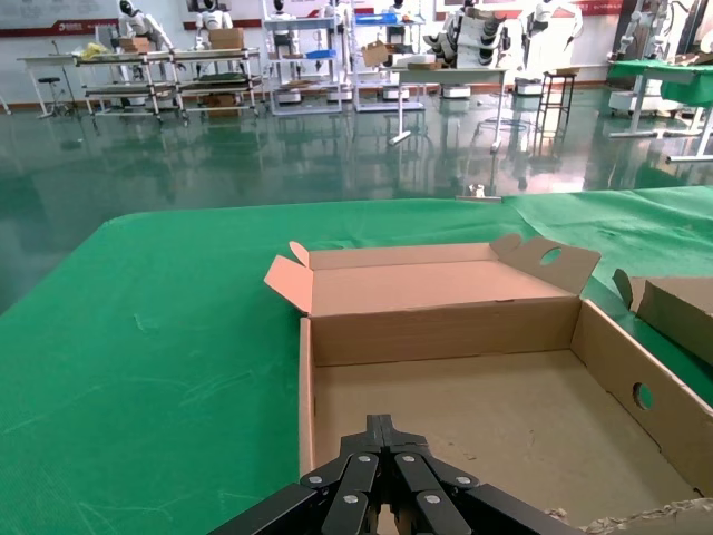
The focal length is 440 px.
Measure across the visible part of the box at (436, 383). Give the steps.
Physical span ≈ 24.9 cm
Opposite edges: (300, 389), (674, 375)
Span in pixels = √((674 - 300)² + (389 - 375)²) = 374 px
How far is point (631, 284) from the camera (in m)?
0.450
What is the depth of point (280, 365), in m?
0.392
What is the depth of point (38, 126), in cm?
483.3
